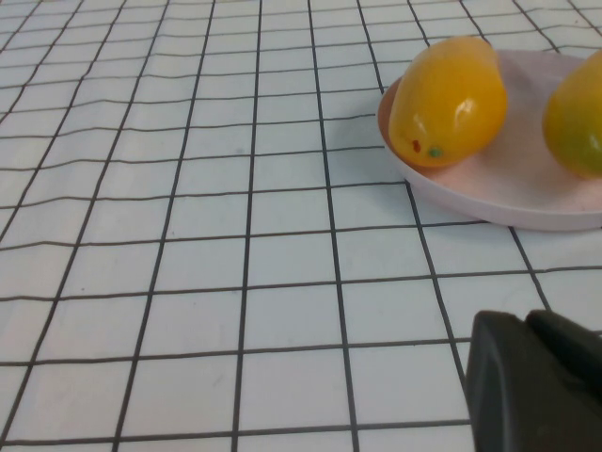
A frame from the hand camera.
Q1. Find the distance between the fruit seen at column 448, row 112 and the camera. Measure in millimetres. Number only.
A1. 305

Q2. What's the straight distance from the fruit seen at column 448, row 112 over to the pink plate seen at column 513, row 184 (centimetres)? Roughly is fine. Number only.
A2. 7

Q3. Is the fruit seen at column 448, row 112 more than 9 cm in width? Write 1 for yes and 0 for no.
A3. 0

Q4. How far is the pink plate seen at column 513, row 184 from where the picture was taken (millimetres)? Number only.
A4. 336

